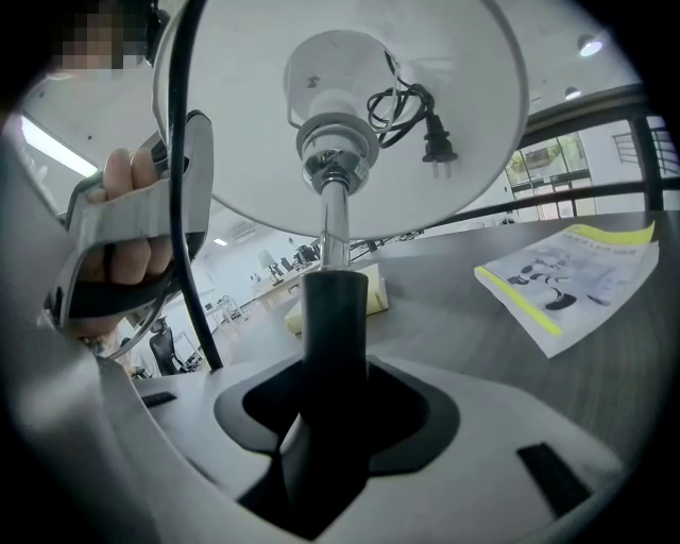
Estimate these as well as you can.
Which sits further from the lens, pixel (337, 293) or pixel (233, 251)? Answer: pixel (233, 251)
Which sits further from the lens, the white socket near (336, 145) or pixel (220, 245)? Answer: pixel (220, 245)
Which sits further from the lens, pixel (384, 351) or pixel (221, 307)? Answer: pixel (221, 307)
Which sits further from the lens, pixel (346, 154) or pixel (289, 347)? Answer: pixel (289, 347)
